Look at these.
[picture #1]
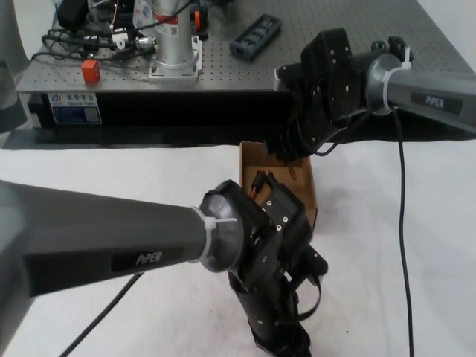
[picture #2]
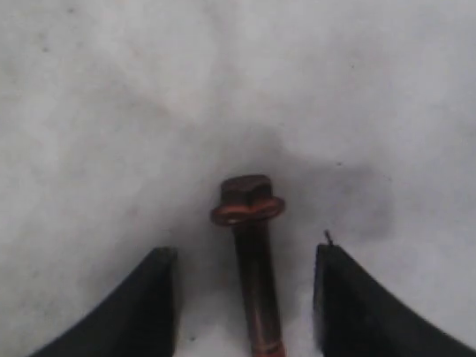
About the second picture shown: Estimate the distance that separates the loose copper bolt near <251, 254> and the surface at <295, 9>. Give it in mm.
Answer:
71 mm
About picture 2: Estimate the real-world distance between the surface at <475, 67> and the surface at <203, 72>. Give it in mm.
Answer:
88 mm
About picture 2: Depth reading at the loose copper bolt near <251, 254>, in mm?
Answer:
121 mm
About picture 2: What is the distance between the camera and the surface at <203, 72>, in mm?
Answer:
119 mm
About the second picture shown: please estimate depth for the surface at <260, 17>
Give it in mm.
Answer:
121 mm
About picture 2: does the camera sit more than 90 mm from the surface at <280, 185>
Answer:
yes
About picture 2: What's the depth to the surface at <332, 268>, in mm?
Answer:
101 mm
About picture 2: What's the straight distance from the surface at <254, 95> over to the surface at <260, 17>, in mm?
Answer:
22 mm
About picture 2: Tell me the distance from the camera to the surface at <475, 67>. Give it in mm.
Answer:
138 mm
